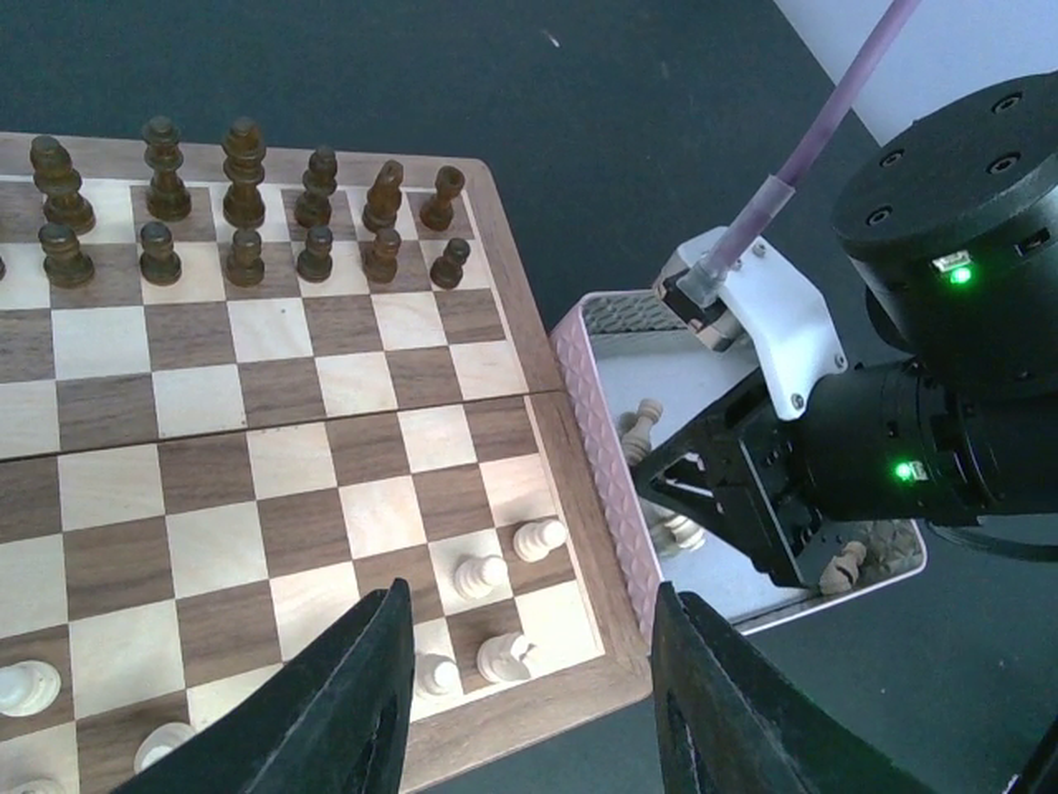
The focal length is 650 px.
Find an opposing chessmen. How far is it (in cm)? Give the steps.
Location: (57, 177)
Opposite edges: (40, 135), (76, 231)
Size in the image = √((76 − 40)² + (231 − 135)²) = 103 px
Real size ≈ 3.9 cm
Depth = focal length × real size ÷ size in the image = 650 × 3.9 ÷ 103 = 24.6 cm
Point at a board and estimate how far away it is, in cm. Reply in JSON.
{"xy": [233, 459], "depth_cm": 24.6}
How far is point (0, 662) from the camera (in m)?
0.197
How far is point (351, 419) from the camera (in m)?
0.271
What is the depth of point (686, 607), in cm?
8.2
